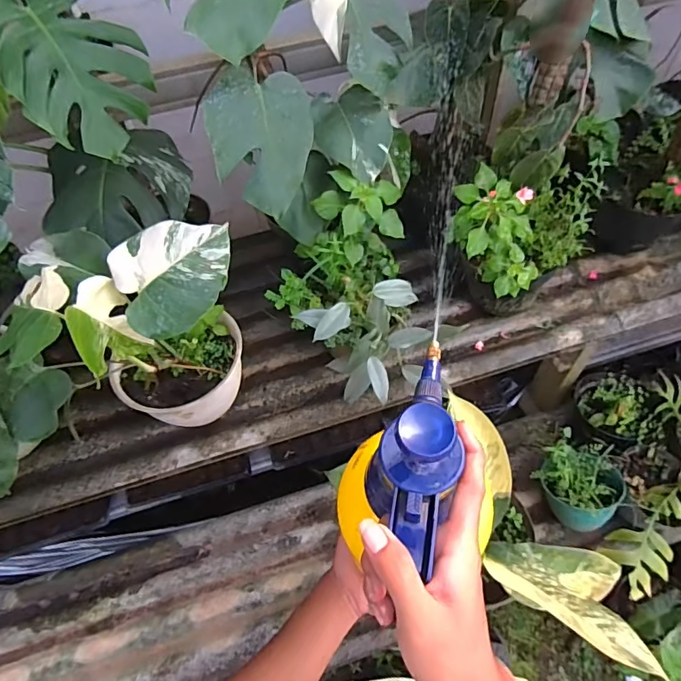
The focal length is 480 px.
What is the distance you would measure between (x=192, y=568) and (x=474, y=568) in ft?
3.006

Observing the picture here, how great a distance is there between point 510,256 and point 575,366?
1.264 feet

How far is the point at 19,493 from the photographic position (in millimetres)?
844

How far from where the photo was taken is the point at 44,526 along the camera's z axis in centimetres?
103.9

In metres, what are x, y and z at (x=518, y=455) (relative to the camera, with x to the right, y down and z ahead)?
(0.413, 0.266, 1.108)

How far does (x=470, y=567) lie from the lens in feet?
0.893

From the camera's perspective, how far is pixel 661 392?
38.01 inches

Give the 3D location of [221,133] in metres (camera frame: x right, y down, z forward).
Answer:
(-0.155, -0.269, 0.621)

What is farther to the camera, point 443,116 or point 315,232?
point 443,116

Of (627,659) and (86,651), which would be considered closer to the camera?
(627,659)

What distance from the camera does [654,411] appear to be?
3.179 ft

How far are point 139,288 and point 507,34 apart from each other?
0.626 metres

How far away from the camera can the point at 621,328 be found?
0.930m

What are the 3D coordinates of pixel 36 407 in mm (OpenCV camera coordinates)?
(-423, 93, 665)

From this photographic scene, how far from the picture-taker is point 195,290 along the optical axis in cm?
57.4

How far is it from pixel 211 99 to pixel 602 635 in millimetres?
825

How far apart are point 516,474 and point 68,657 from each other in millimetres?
1003

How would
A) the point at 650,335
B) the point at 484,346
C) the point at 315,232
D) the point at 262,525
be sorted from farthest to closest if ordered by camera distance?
1. the point at 650,335
2. the point at 262,525
3. the point at 484,346
4. the point at 315,232

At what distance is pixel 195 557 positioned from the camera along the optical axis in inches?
40.65

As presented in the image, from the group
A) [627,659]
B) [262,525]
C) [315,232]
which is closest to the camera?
[627,659]

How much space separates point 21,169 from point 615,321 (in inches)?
42.15

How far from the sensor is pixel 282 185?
0.691m

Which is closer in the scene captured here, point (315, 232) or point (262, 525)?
point (315, 232)
